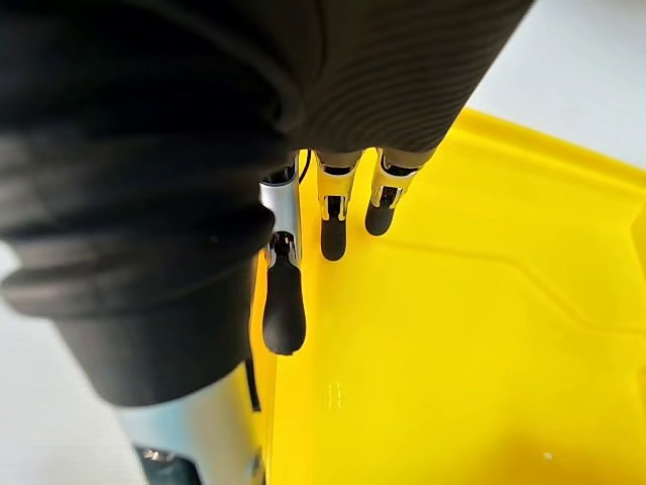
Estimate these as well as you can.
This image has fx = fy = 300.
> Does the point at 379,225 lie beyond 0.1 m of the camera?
yes
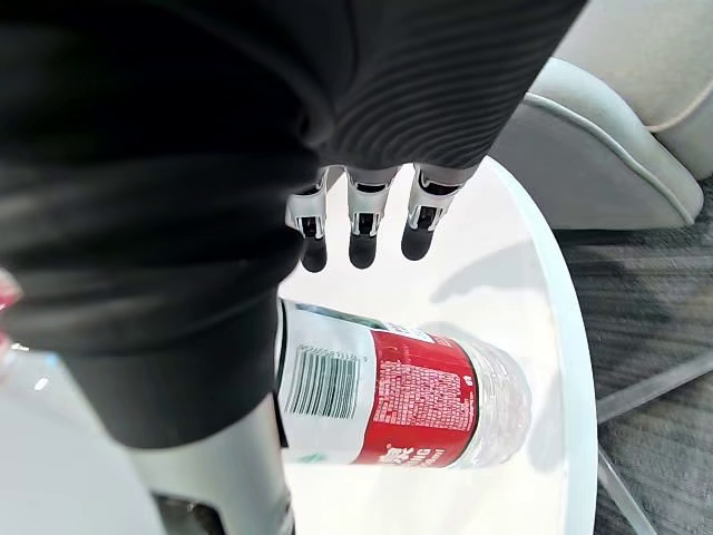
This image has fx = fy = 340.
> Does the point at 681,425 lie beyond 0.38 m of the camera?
yes
